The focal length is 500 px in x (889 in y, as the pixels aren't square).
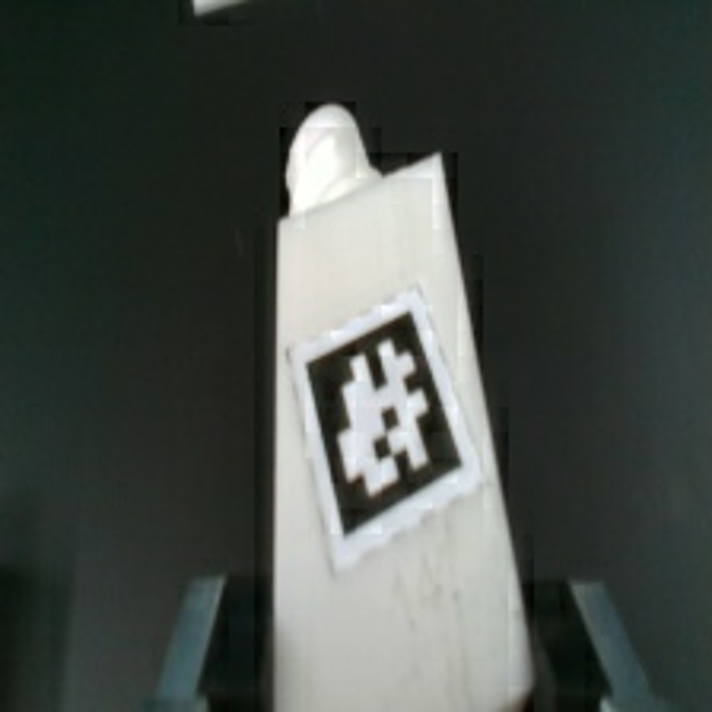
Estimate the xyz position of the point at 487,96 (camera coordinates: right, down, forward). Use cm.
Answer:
(4.9, -5.5, 19.5)

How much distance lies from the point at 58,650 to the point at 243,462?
69mm

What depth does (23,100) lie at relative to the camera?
9.22 inches

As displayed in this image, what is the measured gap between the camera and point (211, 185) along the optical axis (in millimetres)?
204

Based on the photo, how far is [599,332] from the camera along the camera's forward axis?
16.6 cm

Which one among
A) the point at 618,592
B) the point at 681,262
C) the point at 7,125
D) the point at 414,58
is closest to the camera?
the point at 618,592

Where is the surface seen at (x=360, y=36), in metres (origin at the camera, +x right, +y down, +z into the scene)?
(0.000, -0.075, 0.214)

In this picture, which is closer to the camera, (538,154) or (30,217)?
(538,154)

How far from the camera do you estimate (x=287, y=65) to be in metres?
0.21

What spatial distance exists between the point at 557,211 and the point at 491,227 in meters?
0.02

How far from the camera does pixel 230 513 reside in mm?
168

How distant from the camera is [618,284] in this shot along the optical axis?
16.9 centimetres

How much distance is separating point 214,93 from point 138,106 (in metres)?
0.04

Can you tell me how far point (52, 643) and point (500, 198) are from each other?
0.579ft

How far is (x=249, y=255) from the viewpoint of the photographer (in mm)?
193

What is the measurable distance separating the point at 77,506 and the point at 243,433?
0.06 m

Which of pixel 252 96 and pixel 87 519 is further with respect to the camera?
pixel 252 96

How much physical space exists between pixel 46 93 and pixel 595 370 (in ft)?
0.80

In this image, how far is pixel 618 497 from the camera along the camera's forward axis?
0.499 feet

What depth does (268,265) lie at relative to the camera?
191 millimetres

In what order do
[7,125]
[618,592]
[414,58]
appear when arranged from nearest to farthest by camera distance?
[618,592]
[414,58]
[7,125]

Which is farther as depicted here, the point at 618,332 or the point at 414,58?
the point at 414,58

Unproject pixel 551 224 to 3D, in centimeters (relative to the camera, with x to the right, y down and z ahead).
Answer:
(6.7, -2.5, 17.8)
